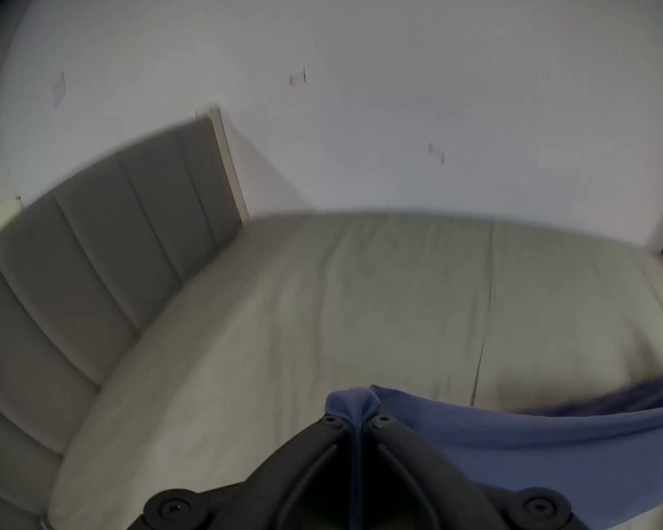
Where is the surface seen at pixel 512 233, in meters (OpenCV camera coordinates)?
(0.413, -0.087, 0.503)

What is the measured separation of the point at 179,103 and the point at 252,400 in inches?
34.28

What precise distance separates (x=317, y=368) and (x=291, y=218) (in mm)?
500

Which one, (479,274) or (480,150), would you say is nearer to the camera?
(479,274)

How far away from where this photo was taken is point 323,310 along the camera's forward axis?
39.5 centimetres

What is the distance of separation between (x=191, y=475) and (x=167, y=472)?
4.0cm

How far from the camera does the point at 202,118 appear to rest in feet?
1.925

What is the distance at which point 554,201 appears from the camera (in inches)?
19.91

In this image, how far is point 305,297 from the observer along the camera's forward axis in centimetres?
42.8

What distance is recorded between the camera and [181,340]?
0.393 metres

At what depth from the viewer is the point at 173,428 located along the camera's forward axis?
257mm

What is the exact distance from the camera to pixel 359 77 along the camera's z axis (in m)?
0.511

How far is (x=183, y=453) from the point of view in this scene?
0.744 feet

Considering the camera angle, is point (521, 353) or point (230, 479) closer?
point (230, 479)

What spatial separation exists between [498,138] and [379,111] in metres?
0.288

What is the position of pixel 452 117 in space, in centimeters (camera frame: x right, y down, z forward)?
(26.8, -35.2, 50.0)

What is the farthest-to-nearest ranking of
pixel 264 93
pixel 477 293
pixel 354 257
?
pixel 264 93 → pixel 354 257 → pixel 477 293

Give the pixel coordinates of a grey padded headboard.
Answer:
(74, 280)
